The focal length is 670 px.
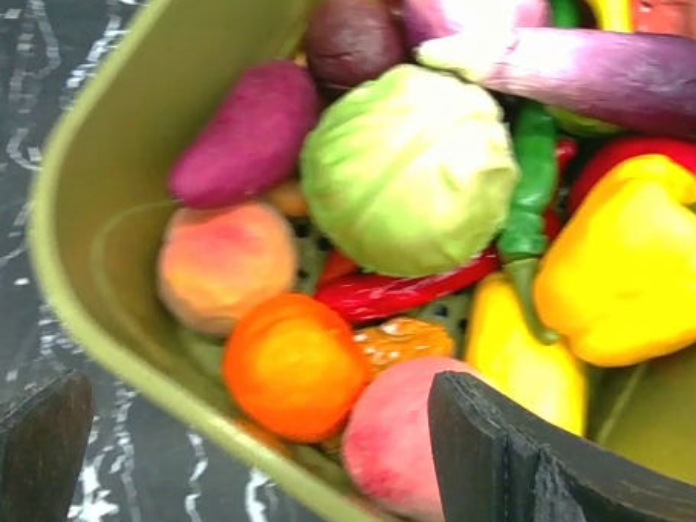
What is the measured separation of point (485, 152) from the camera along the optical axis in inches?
11.61

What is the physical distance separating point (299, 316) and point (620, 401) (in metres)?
0.160

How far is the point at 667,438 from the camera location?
0.265 m

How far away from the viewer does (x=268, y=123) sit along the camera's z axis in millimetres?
322

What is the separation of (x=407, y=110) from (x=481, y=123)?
0.033 meters

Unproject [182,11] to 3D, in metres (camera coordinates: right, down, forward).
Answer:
(-0.071, -0.106, 0.285)

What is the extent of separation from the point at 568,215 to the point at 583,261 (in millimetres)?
79

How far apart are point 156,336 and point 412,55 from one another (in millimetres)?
190

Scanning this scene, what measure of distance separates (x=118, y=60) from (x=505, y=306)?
0.678ft

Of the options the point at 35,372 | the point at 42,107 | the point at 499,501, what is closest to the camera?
the point at 499,501

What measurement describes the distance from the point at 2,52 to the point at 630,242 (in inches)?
16.81

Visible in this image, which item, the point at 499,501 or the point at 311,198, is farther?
the point at 311,198

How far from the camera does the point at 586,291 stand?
0.939 ft

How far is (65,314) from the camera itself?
23.4 centimetres

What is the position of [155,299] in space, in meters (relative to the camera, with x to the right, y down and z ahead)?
(-0.101, 0.020, 0.338)

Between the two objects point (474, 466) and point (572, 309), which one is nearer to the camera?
point (474, 466)

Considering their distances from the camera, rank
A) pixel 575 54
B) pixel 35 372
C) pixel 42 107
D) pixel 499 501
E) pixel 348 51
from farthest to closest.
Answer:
pixel 42 107
pixel 35 372
pixel 348 51
pixel 575 54
pixel 499 501

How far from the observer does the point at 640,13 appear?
0.371 meters

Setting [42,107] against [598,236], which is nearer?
[598,236]

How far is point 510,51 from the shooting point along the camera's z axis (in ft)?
0.994

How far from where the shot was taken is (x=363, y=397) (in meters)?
0.291

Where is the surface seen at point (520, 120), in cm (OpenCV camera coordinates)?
(8.7, -7.1, 34.9)

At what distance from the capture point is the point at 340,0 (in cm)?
35.0
